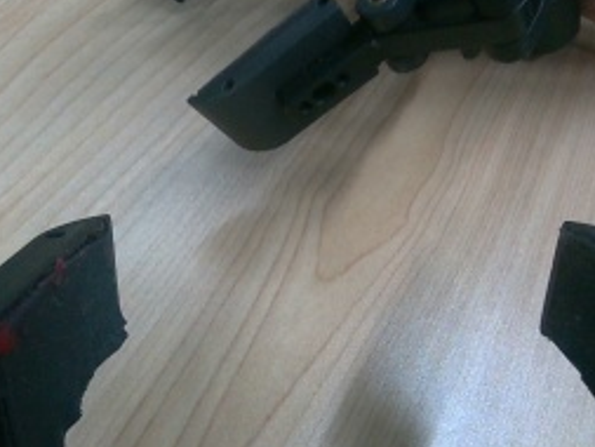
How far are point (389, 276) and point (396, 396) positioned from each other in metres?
0.032

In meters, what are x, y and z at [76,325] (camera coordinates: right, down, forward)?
(-0.033, 0.015, 0.075)

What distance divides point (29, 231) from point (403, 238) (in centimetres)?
10.1

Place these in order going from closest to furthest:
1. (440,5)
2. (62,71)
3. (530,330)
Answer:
(440,5) → (530,330) → (62,71)

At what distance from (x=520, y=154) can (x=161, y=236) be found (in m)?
0.121

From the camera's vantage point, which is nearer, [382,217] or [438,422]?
[438,422]

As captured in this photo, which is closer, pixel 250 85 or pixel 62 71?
pixel 250 85

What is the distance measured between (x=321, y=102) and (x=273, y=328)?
0.182 ft

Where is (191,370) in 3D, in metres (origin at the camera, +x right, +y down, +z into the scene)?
(-0.024, 0.034, 0.117)

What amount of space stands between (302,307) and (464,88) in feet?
0.357

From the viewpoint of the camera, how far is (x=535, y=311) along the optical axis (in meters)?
0.141

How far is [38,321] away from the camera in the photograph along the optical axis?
65 mm

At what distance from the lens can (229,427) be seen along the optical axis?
0.112 meters

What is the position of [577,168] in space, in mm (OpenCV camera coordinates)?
(95, -19, 175)

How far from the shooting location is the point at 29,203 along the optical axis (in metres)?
0.133

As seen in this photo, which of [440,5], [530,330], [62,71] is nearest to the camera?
[440,5]

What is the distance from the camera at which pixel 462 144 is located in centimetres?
17.2

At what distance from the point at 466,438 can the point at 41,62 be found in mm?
164

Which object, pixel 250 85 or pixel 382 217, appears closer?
pixel 250 85

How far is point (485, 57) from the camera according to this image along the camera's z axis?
0.200 meters

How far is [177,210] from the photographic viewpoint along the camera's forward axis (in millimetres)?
140

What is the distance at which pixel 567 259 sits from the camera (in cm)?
9.1

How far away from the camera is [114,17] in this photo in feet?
0.585
